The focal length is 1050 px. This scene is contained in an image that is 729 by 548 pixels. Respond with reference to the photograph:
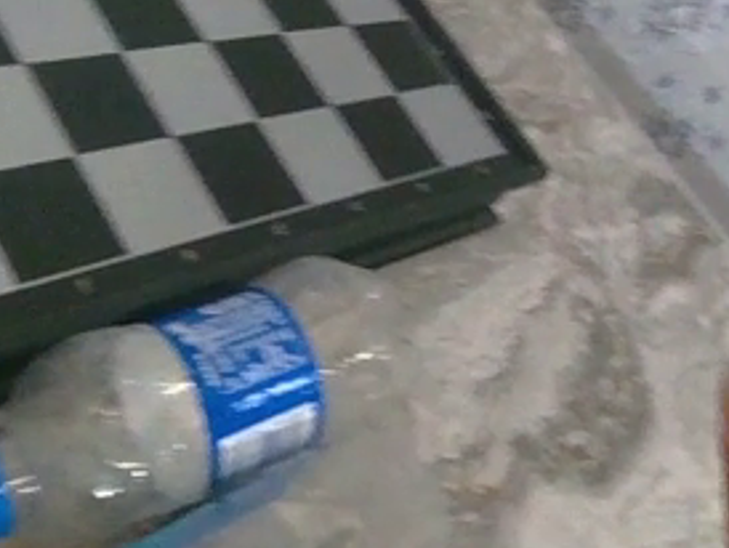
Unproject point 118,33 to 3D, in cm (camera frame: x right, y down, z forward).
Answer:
(-9.1, -8.9, 38.2)

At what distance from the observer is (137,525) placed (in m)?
0.295

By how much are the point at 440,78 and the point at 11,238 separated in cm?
22.7

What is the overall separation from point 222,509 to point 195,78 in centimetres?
17.1

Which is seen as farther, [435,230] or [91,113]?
[435,230]

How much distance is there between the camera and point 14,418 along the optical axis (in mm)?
288

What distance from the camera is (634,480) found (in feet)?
1.496

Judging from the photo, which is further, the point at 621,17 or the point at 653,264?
the point at 621,17

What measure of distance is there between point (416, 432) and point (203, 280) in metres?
0.114

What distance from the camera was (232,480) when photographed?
0.312 meters

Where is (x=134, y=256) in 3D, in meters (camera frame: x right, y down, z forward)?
(-0.073, -0.006, 0.333)

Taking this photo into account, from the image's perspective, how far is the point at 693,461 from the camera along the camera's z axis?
0.482 m

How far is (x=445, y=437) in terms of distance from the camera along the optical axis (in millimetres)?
414

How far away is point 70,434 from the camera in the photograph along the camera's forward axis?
0.283 metres

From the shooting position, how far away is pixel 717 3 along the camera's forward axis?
25.77 inches

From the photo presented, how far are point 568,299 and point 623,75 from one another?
0.877 feet

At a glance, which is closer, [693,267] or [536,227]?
[536,227]

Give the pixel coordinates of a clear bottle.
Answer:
[174,416]
